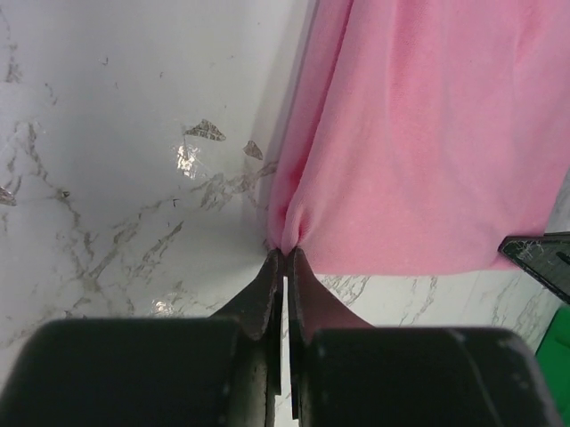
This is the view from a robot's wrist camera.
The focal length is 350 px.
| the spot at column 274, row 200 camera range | 144 mm |
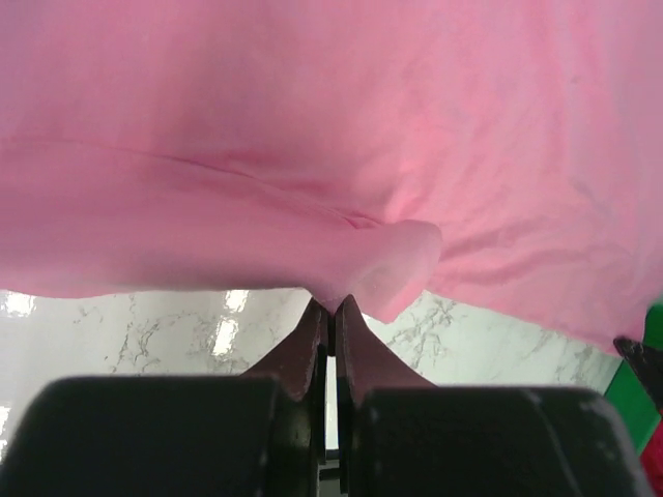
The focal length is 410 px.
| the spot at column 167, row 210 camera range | 206 mm |
